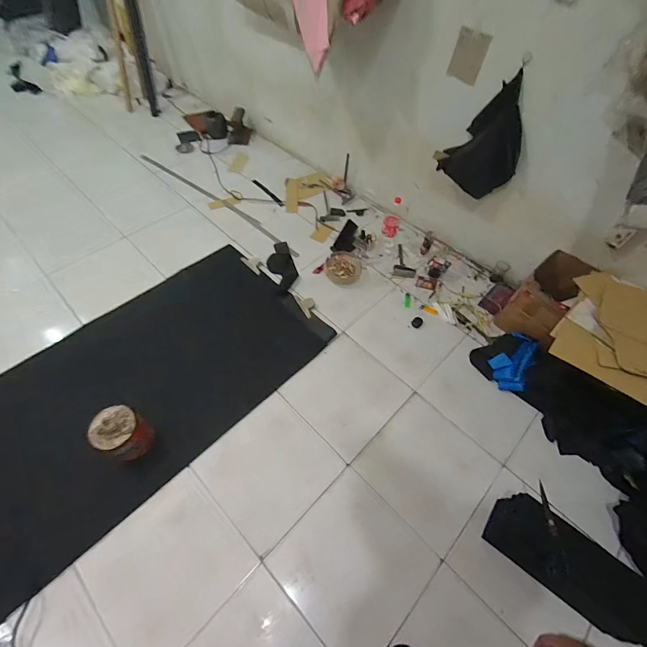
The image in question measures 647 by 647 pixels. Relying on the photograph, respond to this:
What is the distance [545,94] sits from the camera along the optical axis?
1.155 meters

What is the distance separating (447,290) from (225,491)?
4.119ft

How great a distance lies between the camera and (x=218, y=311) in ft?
5.207

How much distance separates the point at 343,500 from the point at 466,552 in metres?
0.422

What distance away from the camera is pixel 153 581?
100.7 centimetres

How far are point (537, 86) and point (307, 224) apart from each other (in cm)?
109.6

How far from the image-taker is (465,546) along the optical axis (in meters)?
1.116

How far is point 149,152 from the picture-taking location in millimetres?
2096

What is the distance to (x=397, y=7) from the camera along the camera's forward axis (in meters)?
1.267

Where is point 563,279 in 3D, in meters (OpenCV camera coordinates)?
(0.949, -0.173, 1.359)

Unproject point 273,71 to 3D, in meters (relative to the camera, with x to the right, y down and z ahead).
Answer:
(-0.257, -1.292, 1.759)

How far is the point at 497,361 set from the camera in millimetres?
1366

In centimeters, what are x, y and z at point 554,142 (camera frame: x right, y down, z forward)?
(81.3, -63.6, 120.5)

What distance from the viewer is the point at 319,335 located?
58.75 inches

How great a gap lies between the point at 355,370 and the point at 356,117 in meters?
1.221

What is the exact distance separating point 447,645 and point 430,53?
1931 mm

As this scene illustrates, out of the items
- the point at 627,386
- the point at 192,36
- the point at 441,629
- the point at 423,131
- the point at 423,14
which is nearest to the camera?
the point at 441,629

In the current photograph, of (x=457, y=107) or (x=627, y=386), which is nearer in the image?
(x=627, y=386)

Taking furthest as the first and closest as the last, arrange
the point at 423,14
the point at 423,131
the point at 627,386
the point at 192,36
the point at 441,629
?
the point at 192,36, the point at 423,131, the point at 423,14, the point at 627,386, the point at 441,629

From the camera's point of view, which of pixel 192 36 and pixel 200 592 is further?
pixel 192 36

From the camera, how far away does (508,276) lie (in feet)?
5.363

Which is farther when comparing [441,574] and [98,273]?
[98,273]

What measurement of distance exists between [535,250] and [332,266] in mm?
906
